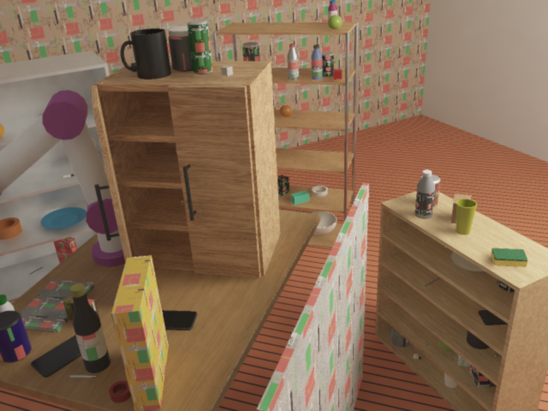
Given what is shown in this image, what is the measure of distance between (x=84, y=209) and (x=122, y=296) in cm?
165.2

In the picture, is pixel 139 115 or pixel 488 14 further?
pixel 488 14

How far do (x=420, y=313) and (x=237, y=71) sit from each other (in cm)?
123.9

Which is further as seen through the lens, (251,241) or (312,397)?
(251,241)

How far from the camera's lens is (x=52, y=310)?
4.923ft

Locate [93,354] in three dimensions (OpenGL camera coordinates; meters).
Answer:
(-0.422, -0.350, -1.274)

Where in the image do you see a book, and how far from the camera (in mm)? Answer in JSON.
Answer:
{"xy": [50, 306], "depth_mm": 1515}

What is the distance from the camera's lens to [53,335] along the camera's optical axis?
1.429 m

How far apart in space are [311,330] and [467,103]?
12.322 ft

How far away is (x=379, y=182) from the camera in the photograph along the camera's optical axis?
12.540 ft

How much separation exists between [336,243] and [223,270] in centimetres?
35.5

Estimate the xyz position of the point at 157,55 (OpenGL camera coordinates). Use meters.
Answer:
(-0.305, 0.392, -1.421)

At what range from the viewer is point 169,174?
1.577 meters

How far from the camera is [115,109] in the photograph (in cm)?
151.3

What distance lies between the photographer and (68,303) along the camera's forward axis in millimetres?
1446

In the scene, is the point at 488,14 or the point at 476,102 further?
the point at 476,102

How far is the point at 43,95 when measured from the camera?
2432 millimetres

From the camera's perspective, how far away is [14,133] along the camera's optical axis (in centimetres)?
223.6
